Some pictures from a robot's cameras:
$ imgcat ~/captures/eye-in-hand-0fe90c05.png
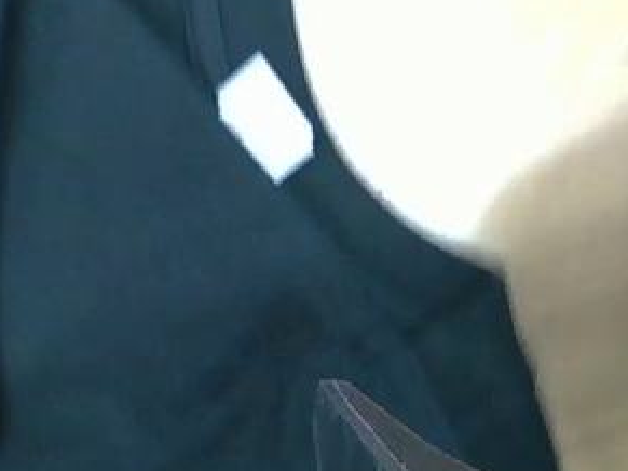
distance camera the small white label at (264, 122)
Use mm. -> 242
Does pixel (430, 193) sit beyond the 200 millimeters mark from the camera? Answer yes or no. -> yes
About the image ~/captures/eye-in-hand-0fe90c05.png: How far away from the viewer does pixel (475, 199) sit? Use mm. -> 246
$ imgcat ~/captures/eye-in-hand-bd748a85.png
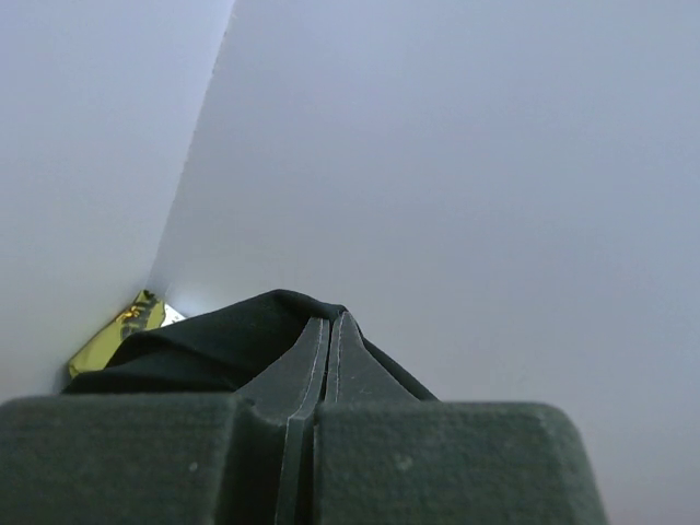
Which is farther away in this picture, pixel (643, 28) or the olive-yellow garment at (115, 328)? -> olive-yellow garment at (115, 328)
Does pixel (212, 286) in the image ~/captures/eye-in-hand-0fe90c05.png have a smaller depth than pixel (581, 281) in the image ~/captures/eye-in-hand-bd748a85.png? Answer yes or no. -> yes
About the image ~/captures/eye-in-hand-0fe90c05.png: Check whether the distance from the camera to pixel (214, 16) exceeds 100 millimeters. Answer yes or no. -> yes
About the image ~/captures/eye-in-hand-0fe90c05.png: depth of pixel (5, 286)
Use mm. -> 236
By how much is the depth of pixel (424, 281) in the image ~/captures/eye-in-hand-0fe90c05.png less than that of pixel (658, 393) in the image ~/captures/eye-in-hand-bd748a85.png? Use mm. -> 433
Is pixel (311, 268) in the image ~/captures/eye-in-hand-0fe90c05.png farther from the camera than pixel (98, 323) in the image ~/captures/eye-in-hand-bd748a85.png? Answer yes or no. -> no
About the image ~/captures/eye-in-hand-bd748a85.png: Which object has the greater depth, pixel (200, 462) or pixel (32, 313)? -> pixel (32, 313)
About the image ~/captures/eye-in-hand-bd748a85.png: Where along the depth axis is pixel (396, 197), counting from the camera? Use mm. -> 633
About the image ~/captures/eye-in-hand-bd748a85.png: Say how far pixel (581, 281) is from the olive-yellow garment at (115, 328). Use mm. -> 740
